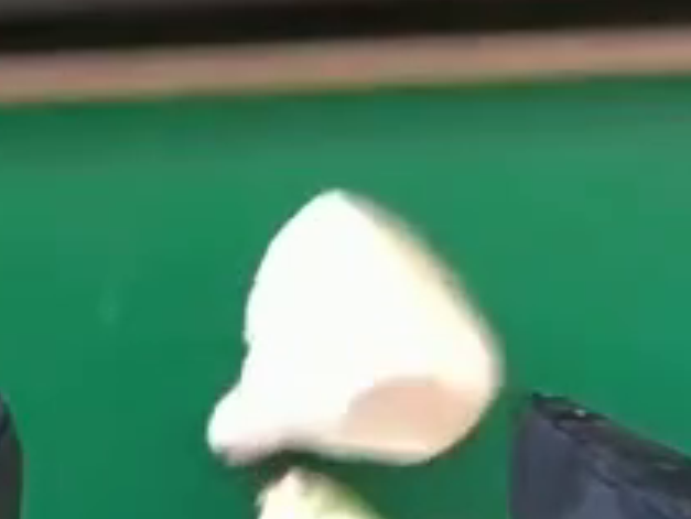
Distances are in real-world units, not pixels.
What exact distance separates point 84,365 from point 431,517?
5.7cm

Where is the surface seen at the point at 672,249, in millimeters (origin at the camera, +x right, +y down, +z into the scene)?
(51, -2, 181)

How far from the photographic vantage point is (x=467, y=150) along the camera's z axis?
18.4 centimetres

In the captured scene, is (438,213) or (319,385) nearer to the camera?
(319,385)

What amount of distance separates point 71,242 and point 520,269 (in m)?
0.072

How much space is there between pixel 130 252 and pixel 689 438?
90mm

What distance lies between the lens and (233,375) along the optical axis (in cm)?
16.5

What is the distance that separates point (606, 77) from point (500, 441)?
0.067 m

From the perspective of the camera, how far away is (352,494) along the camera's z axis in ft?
0.524

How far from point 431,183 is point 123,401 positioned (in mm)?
62

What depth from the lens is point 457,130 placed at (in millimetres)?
186

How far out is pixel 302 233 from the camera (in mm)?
148

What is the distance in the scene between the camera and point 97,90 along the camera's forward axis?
0.180m

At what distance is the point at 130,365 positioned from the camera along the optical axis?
164 mm

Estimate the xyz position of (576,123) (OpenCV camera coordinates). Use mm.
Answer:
(38, -23, 188)

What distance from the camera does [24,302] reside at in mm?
166

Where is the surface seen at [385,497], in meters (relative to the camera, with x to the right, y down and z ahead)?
(0.005, 0.035, 0.161)

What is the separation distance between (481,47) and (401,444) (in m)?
0.077

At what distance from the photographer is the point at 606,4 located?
0.627 ft
